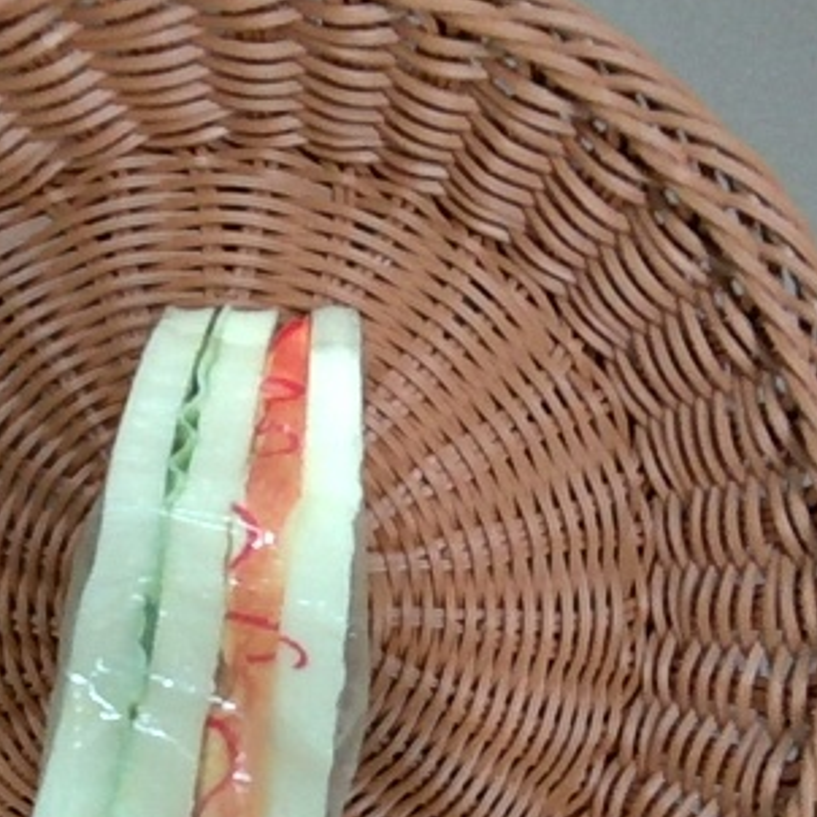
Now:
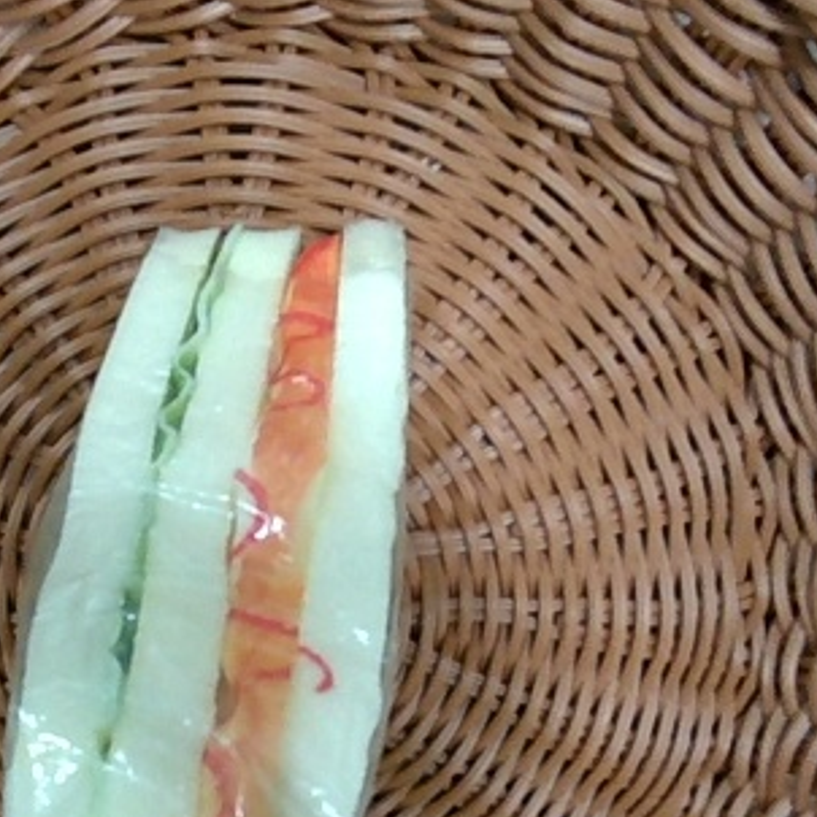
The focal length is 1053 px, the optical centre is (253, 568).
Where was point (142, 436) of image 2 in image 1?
[158, 473]
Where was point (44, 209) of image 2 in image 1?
[70, 285]
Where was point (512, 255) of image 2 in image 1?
[446, 334]
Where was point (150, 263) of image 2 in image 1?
[158, 334]
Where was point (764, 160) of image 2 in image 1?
[637, 272]
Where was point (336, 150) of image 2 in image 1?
[308, 246]
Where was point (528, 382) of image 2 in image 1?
[458, 435]
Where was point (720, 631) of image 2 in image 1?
[609, 637]
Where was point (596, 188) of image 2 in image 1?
[513, 282]
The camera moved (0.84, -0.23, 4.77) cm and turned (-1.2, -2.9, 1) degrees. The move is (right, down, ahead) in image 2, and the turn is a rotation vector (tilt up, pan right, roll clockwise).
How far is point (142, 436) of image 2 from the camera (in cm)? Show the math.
Match in image 1: (158, 473)
Lens distortion: small
Corrected for the turn = (158, 473) rotated by (1.2, 2.9, -1) degrees = (210, 452)
Parallax in x = 210 - 142 = 68 px
Pixels from centre = 210 - 253 = -43 px
Depth = (focal length * move right - pixels from centre * move ahead) / parallax = (1053 * 0.84 - (-43) * 4.77) / 68 = (884.52 - (-205.11)) / 68 = 1089.63 / 68 = 16.0 cm
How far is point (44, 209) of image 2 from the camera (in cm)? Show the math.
Match in image 1: (70, 285)
Lens distortion: small
Corrected for the turn = (70, 285) rotated by (1.2, 2.9, -1) degrees = (118, 266)
Parallax in x = 118 - 44 = 74 px
Pixels from centre = 118 - 253 = -135 px
Depth = (focal length * move right - pixels from centre * move ahead) / parallax = (1053 * 0.84 - (-135) * 4.77) / 74 = (884.52 - (-643.95)) / 74 = 1528.47 / 74 = 20.7 cm
